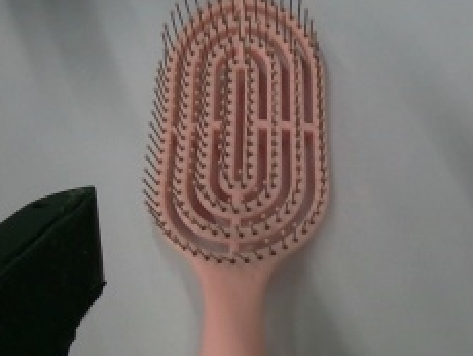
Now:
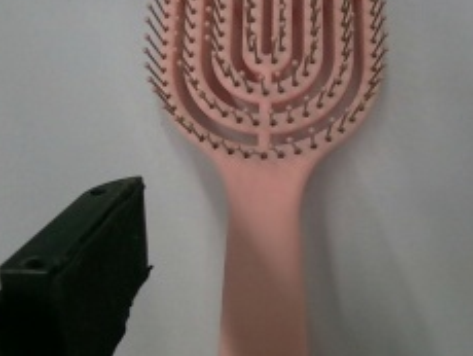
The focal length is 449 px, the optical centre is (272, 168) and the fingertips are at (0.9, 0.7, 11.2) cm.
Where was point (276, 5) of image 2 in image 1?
[245, 143]
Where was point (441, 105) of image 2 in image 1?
[378, 219]
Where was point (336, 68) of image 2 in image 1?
[292, 191]
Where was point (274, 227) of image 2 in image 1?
[241, 318]
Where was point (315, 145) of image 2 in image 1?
[274, 252]
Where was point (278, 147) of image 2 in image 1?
[245, 254]
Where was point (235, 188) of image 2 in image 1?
[209, 287]
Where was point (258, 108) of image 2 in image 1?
[229, 223]
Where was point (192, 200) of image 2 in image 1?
[176, 301]
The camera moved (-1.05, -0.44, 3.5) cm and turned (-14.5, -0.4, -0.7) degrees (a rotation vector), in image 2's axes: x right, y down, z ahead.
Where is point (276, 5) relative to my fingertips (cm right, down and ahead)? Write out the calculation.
Same point in image 1: (245, 143)
Lens distortion: small
Without the rotation = (245, 143) rotated by (14.5, 0.4, 0.7) degrees = (248, 25)
Parallax in x = 248 − 276 = -28 px
Pixels from centre = 248 − 272 = -24 px
Depth = (focal length × move right − pixels from centre × move ahead) / parallax = (449 × (-1.05) − (-24) × 3.5) / (-28) = (-471.45 − (-84)) / (-28) = -387.45 / (-28) = 13.8 cm
Right of the camera = (x − centre x) × depth / focal length = (276 − 272) × 13.8 / 449 = 0.1 cm
Down from the camera = (y − centre y) × depth / focal length = (5 − 168) × 13.8 / 449 = -5.0 cm
Offset = (right, down, depth) − fingertips = (0.1, -5.0, 13.8) − (0.9, 0.7, 11.2) = (-0.8, -5.7, 2.6) cm
If I closed now, would that point be between the fingertips? no
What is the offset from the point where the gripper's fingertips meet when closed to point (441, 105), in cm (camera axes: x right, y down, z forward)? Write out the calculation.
Same point in image 1: (378, 219)
Lens distortion: small
Without the rotation = (378, 219) rotated by (14.5, 0.4, 0.7) degrees = (382, 106)
Parallax in x = 382 − 441 = -59 px
Pixels from centre = 382 − 272 = 110 px
Depth = (focal length × move right − pixels from centre × move ahead) / parallax = (449 × (-1.05) − 110 × 3.5) / (-59) = (-471.45 − 385) / (-59) = -856.45 / (-59) = 14.5 cm
Right of the camera = (x − centre x) × depth / focal length = (441 − 272) × 14.5 / 449 = 5.5 cm
Down from the camera = (y − centre y) × depth / focal length = (105 − 168) × 14.5 / 449 = -2.0 cm
Offset = (right, down, depth) − fingertips = (5.5, -2.0, 14.5) − (0.9, 0.7, 11.2) = (4.6, -2.7, 3.3) cm
If I closed now, would that point be between the fingertips? no
